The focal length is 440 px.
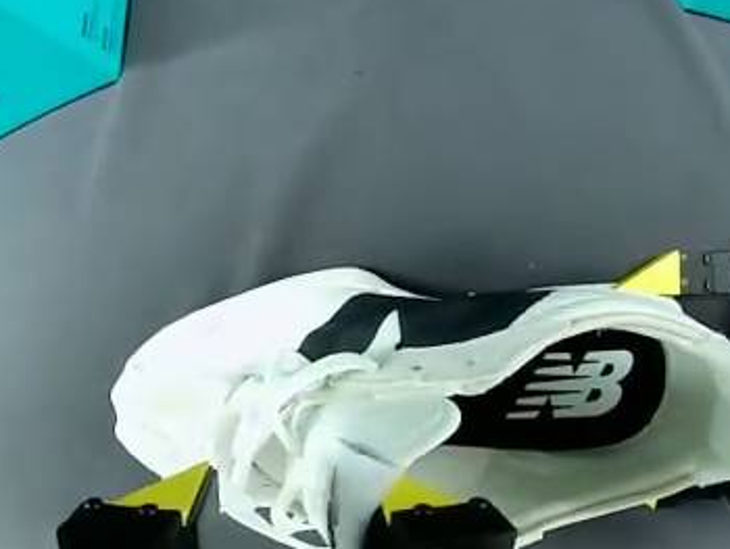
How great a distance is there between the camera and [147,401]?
17.8cm

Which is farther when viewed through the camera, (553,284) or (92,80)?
(92,80)

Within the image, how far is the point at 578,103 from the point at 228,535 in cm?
32.7

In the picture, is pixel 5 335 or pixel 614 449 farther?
pixel 5 335

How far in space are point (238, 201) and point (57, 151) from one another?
163 millimetres

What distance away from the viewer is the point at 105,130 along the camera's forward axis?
252 mm

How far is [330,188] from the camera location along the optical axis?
0.755ft

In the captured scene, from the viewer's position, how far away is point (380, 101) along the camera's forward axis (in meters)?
0.23

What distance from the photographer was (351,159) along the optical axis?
230 millimetres

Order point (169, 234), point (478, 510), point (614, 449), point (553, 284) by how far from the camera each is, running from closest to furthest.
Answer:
point (478, 510), point (614, 449), point (553, 284), point (169, 234)

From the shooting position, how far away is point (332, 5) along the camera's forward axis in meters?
0.23

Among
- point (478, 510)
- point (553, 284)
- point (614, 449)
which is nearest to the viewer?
point (478, 510)

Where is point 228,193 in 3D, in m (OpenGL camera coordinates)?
(-0.076, 0.047, -0.238)

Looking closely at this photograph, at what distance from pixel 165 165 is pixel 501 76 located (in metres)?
0.20

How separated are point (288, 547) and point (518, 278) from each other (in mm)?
200

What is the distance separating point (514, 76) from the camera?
8.67 inches

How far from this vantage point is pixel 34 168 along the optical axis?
261 mm

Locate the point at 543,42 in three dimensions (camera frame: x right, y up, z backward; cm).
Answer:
(10.9, 13.4, -21.8)

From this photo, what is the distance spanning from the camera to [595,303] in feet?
0.45

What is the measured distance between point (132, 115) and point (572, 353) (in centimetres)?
28.9

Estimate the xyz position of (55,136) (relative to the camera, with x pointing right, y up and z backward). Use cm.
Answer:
(-22.6, 10.9, -25.9)

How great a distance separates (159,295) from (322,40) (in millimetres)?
181
